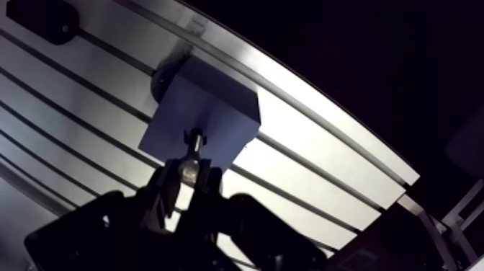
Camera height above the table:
25.7cm.
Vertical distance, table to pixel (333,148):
0.0cm.
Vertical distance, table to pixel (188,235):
19.1cm.
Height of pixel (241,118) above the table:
6.9cm.
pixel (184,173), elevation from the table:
12.0cm.
